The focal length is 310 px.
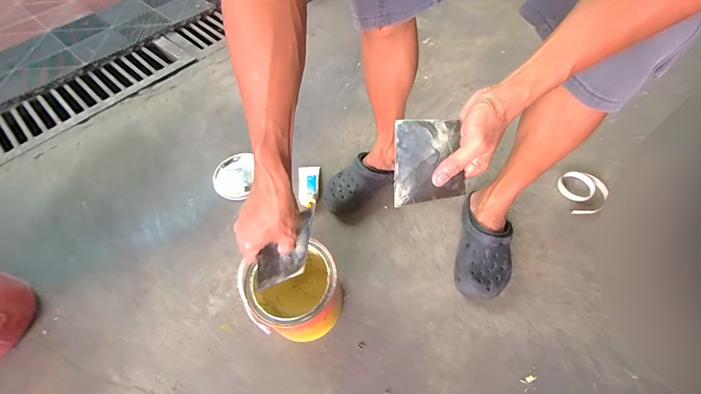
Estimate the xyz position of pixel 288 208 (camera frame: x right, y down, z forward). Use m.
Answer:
(-0.075, 0.014, 0.377)

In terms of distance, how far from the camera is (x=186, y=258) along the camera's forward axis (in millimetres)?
727

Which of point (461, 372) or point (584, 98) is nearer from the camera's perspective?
point (584, 98)

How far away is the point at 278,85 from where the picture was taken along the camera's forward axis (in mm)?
324

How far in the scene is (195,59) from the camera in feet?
4.015

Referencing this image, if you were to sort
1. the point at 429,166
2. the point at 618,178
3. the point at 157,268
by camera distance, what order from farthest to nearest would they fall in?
1. the point at 618,178
2. the point at 157,268
3. the point at 429,166

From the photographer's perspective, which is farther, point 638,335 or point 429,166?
point 638,335

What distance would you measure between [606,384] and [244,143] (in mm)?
979

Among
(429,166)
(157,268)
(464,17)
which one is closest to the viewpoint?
(429,166)

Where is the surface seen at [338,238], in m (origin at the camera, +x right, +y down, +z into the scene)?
(-0.028, 0.099, 0.743)

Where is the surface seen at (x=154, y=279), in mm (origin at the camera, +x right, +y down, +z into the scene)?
(-449, 190, 706)

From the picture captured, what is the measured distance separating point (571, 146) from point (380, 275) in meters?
0.432

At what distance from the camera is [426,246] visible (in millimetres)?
723

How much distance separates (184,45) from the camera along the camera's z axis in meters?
1.299

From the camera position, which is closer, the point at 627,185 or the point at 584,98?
the point at 584,98

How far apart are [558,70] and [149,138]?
3.417ft

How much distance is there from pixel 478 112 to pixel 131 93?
1236 mm

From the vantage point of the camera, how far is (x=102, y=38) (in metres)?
1.277

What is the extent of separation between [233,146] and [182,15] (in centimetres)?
92.2

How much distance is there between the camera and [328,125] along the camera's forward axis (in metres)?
0.961

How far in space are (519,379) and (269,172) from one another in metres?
0.594

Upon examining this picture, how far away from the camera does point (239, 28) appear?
0.301 m

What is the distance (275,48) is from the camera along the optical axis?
307 mm
